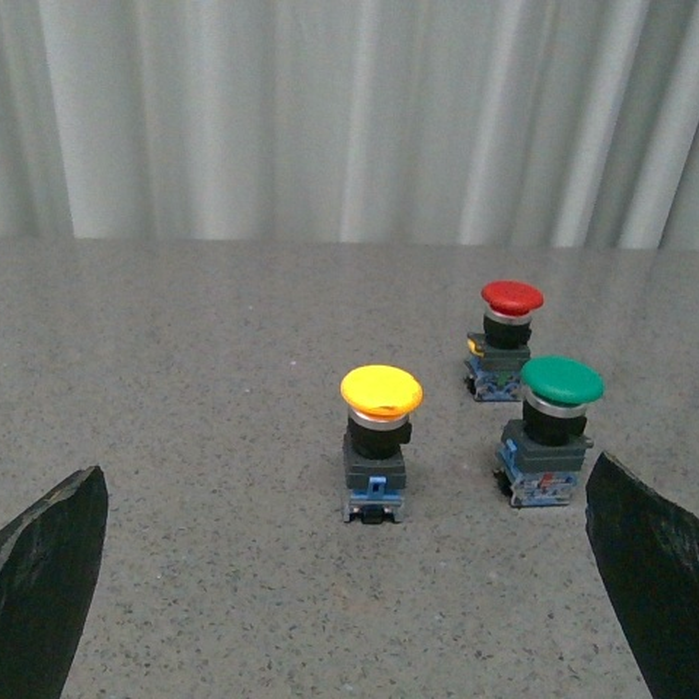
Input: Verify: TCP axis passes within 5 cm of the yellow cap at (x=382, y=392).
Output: no
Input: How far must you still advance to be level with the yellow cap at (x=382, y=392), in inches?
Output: around 5.9 in
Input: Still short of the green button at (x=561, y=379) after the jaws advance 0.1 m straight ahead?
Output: yes
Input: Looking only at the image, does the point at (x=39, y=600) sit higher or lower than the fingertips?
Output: lower
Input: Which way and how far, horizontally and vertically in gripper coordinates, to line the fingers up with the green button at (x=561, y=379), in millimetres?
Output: right 124 mm, down 82 mm
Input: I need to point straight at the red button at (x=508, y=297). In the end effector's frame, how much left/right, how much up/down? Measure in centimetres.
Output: right 13.1 cm, down 8.2 cm
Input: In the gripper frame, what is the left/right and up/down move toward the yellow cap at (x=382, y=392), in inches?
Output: right 1.4 in, down 3.3 in
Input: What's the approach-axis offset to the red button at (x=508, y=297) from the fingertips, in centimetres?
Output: around 25.4 cm
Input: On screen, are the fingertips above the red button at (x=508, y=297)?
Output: no
